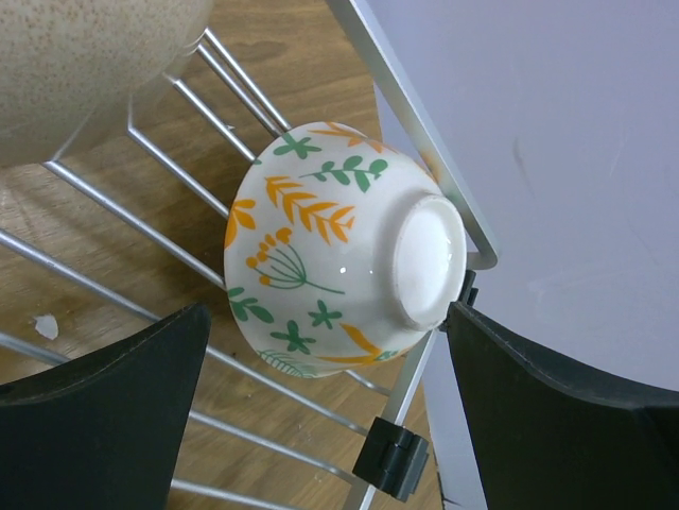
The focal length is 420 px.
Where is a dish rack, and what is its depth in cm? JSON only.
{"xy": [354, 16], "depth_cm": 13.1}
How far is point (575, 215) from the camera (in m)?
0.276
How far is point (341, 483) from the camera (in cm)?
28.8
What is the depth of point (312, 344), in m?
0.160
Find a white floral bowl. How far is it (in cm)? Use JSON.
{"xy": [345, 247], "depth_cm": 14.6}
